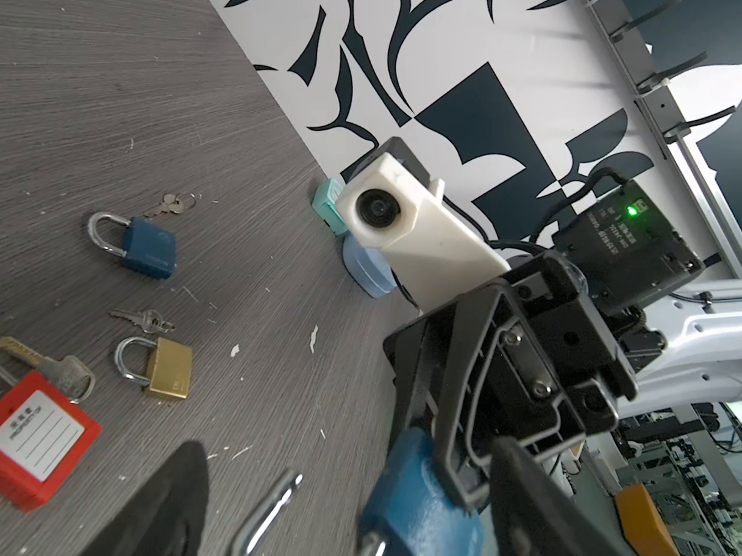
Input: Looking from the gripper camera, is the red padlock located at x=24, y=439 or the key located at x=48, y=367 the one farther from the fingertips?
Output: the key
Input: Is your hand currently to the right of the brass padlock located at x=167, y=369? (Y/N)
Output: Y
